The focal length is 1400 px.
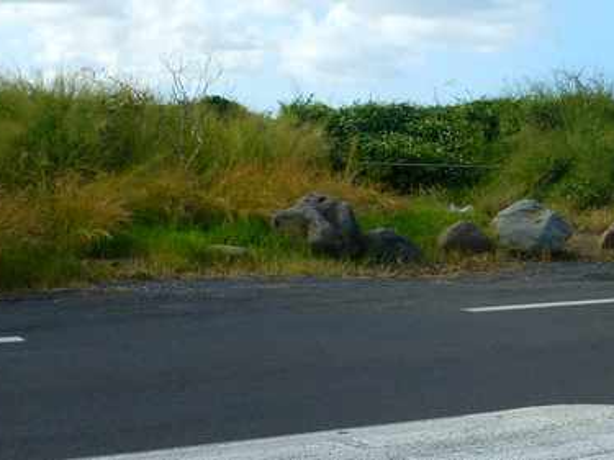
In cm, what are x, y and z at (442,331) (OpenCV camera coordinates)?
(88, 66, 901)

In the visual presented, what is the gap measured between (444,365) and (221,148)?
35.6ft

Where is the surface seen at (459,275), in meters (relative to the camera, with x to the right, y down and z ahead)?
(1.47, 0.44, 13.41)

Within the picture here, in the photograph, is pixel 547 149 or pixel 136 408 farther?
pixel 547 149

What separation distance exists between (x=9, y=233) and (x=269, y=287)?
2.26 meters

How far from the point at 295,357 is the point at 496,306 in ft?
9.63

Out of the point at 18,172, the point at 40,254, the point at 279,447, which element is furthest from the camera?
the point at 18,172

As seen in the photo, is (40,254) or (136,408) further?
(40,254)

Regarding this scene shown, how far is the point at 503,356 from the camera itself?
314 inches

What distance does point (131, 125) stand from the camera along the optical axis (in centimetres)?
1792

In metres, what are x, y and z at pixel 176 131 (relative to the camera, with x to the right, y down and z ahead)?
(-1.68, -1.27, 18.22)

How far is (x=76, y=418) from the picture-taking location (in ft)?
20.4

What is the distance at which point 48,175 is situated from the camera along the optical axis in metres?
16.2

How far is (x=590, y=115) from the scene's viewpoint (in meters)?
21.7

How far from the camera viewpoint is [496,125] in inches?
886

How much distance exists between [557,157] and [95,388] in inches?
567

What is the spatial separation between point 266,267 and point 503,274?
2.32 m

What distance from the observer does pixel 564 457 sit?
5475 mm

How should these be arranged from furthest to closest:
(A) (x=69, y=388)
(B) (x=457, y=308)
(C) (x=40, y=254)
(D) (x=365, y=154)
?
(D) (x=365, y=154) → (C) (x=40, y=254) → (B) (x=457, y=308) → (A) (x=69, y=388)

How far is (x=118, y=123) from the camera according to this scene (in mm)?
17819

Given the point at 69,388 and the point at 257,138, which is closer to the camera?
the point at 69,388

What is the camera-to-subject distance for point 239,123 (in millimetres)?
19120

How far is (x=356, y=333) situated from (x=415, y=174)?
1201 cm
